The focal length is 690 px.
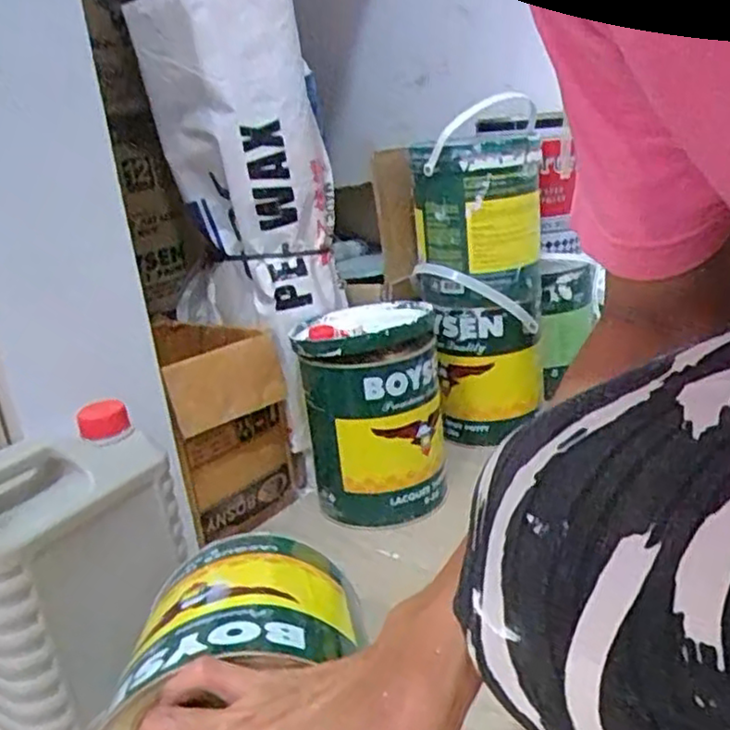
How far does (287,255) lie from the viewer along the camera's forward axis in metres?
0.89

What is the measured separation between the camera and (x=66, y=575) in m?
0.52

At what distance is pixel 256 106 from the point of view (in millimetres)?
837

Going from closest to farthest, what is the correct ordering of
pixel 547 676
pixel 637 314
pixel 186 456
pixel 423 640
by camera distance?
pixel 547 676 < pixel 423 640 < pixel 637 314 < pixel 186 456

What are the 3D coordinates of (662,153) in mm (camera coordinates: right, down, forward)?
(135, -96, 307)

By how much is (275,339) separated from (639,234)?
59.9 centimetres

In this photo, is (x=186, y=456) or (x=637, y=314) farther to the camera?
(x=186, y=456)

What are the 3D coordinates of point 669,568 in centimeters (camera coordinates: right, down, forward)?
(7.9, 5.3, 17.9)

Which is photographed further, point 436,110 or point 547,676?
point 436,110

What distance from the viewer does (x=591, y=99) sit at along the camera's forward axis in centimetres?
31.3

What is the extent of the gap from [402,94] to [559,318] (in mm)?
516

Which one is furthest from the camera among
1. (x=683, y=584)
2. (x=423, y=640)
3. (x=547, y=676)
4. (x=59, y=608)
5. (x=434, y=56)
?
(x=434, y=56)

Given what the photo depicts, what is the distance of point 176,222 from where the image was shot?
1.07m

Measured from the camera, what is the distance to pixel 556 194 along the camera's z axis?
39.17 inches

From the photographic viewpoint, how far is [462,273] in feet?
2.96

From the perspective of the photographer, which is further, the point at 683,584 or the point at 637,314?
the point at 637,314

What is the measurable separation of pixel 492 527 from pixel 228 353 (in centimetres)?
64.6

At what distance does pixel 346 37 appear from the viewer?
47.00 inches

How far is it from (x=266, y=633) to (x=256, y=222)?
61.1cm

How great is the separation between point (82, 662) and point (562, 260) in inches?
32.12

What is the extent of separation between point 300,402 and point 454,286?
0.847ft

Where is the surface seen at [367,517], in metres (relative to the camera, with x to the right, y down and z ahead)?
(0.003, 0.181, 0.820)

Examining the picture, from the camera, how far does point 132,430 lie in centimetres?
60.8
